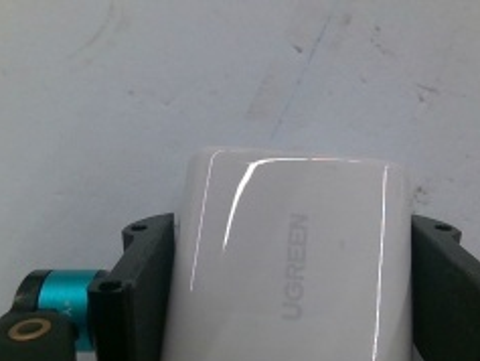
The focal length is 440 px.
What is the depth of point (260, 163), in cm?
8.1
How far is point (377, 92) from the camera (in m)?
0.127
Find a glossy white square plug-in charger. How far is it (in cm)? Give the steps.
Pixel: (290, 317)
Edges: (175, 268), (409, 288)
Size in pixels = sqrt((409 - 175)^2 + (288 - 268)^2) = 235 px
True size: about 4.1 cm
Depth = focal length * true size / size in pixels = 440 * 4.1 / 235 = 7.7 cm
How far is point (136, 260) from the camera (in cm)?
7.3
